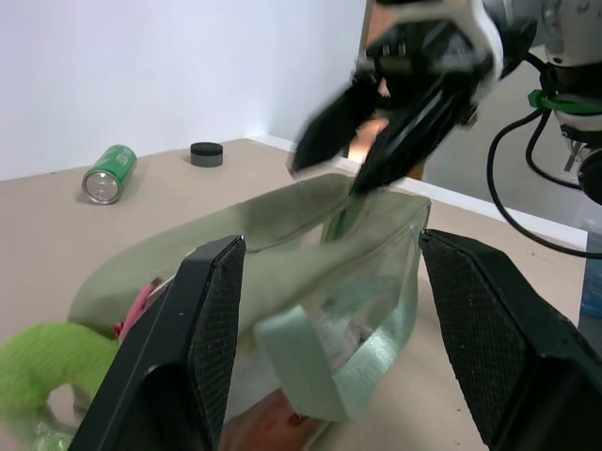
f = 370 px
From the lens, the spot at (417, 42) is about 18.0 centimetres away.
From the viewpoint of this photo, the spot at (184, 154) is 77.6 centimetres away.
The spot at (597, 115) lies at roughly 24.9 centimetres from the camera.
